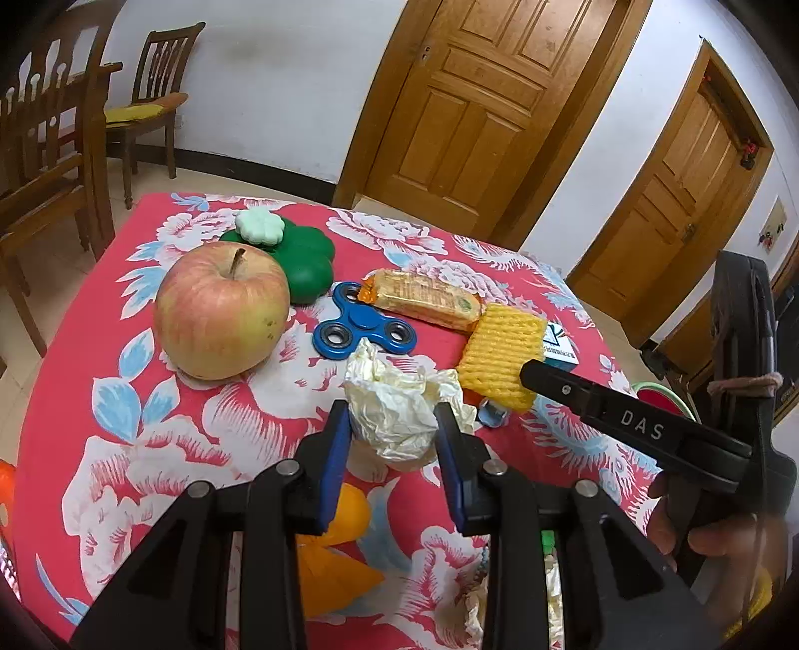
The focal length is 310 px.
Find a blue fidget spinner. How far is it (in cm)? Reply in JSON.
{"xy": [365, 328], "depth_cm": 20.3}
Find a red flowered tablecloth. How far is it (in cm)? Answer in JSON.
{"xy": [150, 450], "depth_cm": 10.8}
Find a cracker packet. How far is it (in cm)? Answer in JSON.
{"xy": [425, 298], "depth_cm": 22.8}
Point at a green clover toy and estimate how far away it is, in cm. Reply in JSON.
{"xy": [305, 260], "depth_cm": 20.3}
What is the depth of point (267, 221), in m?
0.197
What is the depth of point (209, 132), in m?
1.183
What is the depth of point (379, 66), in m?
0.953
